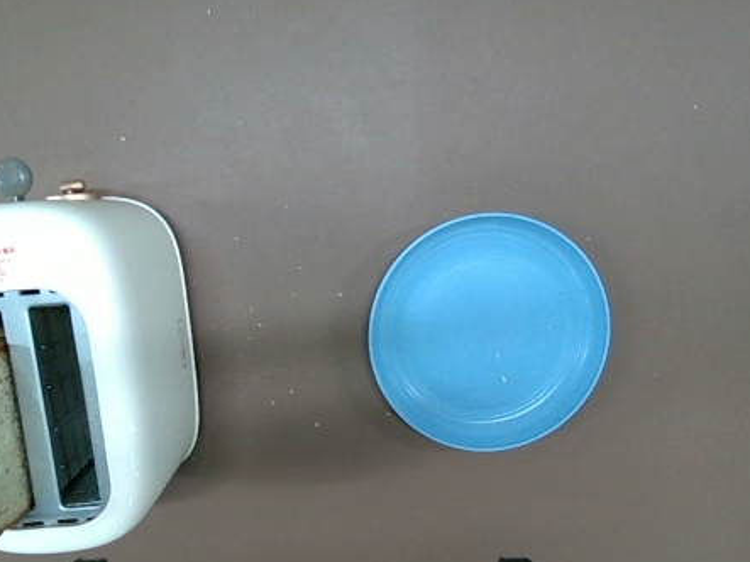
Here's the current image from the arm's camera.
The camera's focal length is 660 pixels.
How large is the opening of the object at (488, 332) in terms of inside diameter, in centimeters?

18.7cm

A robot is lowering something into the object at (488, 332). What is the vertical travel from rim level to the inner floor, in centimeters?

1.5cm

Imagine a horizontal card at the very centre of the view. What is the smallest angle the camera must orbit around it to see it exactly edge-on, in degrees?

83°

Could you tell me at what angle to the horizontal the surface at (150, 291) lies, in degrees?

89°

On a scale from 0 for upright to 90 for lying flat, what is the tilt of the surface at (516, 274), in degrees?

86°

